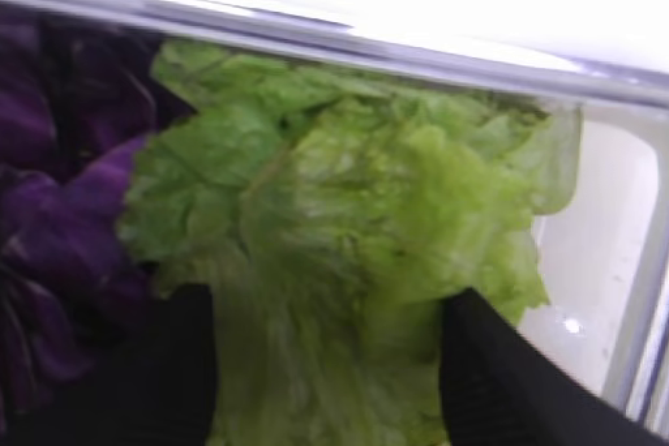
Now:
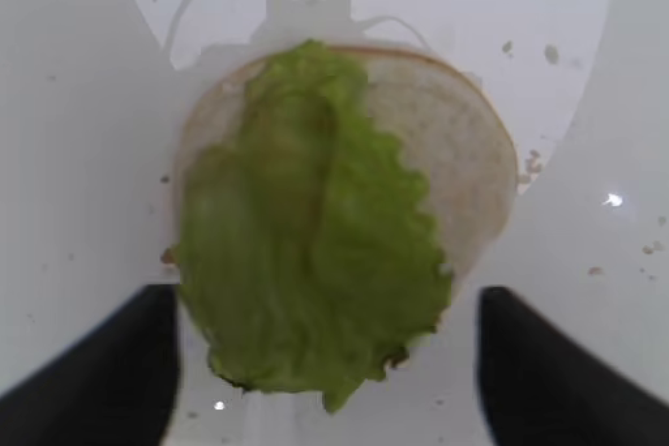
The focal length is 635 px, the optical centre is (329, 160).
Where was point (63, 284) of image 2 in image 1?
out of view
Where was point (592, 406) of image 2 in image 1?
on the gripper
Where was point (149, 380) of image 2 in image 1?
on the gripper
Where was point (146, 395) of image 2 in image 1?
on the gripper
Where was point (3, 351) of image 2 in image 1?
out of view
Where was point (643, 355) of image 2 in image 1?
out of view
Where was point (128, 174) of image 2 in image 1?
out of view
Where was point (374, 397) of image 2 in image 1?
out of view
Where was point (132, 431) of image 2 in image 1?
on the gripper
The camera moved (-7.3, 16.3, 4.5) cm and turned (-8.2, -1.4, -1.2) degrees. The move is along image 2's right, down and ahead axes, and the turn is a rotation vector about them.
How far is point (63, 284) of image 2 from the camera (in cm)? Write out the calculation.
Match in image 1: out of view, so can't triangulate
Depth ≈ 18.1 cm
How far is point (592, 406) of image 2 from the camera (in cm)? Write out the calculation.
Match in image 1: it moves with the camera, so can't triangulate
Depth ≈ 7.8 cm
